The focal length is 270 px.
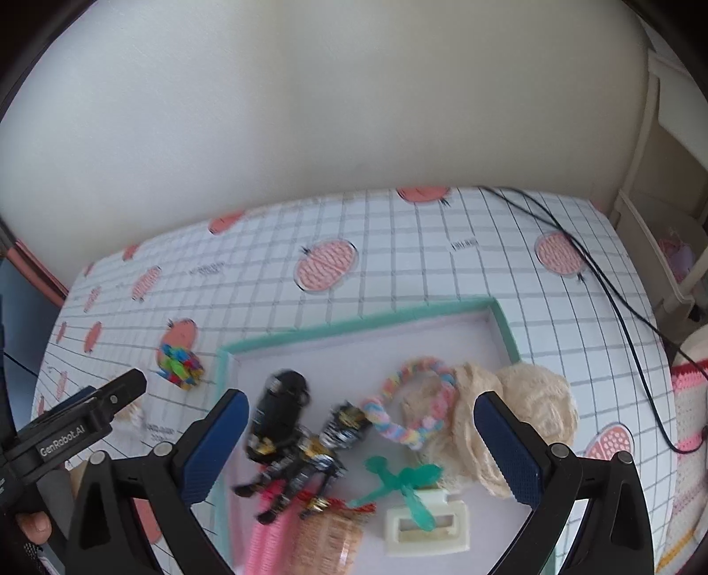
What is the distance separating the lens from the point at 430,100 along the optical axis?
0.255 m

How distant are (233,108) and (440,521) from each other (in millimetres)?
493

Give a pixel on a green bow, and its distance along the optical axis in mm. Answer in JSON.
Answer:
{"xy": [398, 480], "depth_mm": 137}

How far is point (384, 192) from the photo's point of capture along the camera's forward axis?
0.325 m

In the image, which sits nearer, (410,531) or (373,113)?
(410,531)

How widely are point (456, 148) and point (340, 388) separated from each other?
1.106ft

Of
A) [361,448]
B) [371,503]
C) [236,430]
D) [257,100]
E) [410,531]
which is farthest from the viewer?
[257,100]

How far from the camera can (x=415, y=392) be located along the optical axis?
18.4 cm

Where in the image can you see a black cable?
(620, 310)

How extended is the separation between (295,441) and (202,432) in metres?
0.099

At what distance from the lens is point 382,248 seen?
27.6cm

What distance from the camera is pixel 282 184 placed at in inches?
15.31

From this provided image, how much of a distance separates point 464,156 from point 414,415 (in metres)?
0.340

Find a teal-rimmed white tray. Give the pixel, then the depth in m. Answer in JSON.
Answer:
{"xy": [354, 330], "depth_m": 0.213}

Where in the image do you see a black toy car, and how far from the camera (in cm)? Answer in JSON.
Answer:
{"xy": [281, 403], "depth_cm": 18.3}

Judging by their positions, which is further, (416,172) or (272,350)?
(416,172)

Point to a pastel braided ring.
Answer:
(418, 405)

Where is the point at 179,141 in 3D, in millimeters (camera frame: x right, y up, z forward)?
(-295, 281, 307)

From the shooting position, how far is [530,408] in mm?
123

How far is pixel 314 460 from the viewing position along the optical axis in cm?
14.6

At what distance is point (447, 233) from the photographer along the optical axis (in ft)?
0.888

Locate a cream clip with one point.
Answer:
(429,548)

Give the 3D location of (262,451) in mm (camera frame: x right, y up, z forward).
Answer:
(-65, -93, 157)
